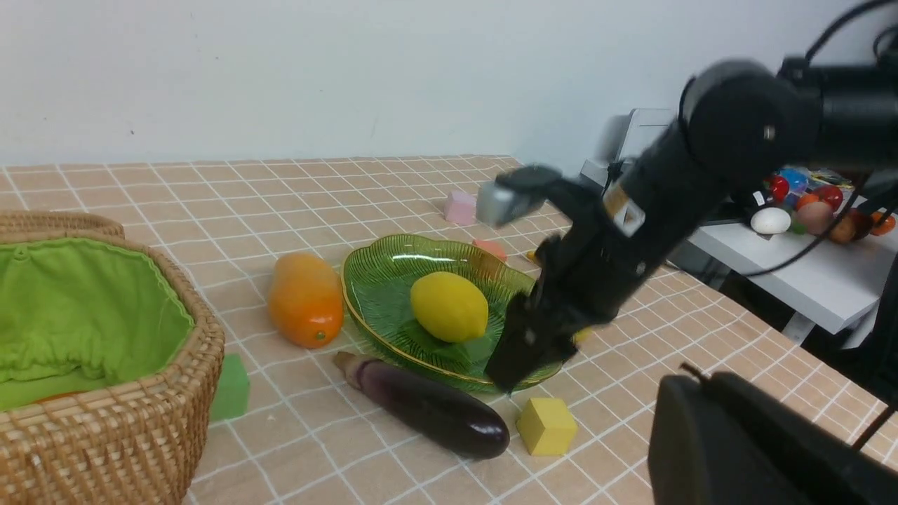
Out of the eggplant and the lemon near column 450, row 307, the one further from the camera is the lemon.
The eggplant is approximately 4.0 cm in width.
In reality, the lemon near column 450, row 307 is 8.0 cm wide.
